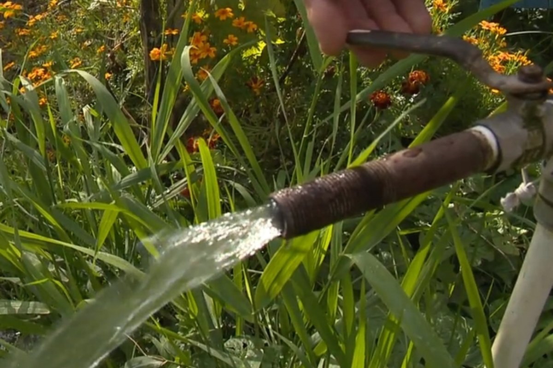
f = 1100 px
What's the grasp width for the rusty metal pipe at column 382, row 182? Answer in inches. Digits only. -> 1.0
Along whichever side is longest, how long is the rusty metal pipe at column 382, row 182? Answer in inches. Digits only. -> 4.9
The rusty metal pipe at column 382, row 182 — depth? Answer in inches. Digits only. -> 23.8
